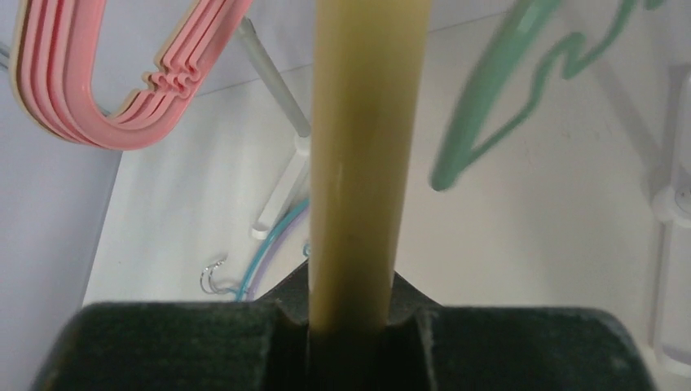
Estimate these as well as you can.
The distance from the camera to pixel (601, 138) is 47 cm.
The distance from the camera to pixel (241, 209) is 62 cm.
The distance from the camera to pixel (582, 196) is 45 cm.
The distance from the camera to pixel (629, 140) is 46 cm.
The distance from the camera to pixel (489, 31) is 60 cm.
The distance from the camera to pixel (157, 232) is 66 cm.
